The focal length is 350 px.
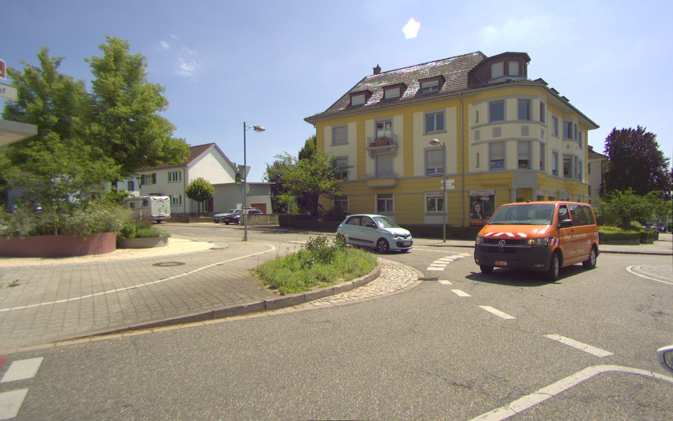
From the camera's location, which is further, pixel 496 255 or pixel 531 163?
pixel 531 163

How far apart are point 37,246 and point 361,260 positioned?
29.1ft

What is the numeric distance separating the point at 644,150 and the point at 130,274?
55.1m

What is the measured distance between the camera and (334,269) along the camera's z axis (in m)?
7.78

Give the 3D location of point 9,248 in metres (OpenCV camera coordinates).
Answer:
(-8.90, 0.93, 9.32)

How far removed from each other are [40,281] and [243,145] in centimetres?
1177

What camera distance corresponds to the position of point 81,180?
10.7 meters

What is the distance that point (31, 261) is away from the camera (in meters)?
8.38

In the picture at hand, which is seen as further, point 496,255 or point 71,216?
point 71,216

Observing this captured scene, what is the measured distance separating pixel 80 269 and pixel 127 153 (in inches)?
744

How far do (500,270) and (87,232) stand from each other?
11952 millimetres

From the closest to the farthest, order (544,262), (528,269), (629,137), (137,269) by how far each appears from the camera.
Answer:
(137,269), (544,262), (528,269), (629,137)

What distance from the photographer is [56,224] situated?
1011cm

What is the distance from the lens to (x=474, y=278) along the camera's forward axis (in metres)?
8.46

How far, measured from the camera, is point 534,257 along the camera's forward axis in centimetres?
823

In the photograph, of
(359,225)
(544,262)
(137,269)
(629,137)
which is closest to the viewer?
(137,269)

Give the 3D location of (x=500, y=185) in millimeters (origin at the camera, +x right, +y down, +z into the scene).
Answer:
(12337, -2011, 26476)

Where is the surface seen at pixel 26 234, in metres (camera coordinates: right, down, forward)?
(-8.54, 0.57, 9.41)

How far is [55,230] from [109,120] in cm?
1606

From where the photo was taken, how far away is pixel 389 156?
102 ft

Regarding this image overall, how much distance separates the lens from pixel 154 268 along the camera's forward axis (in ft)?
25.8

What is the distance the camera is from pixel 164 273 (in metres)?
7.43
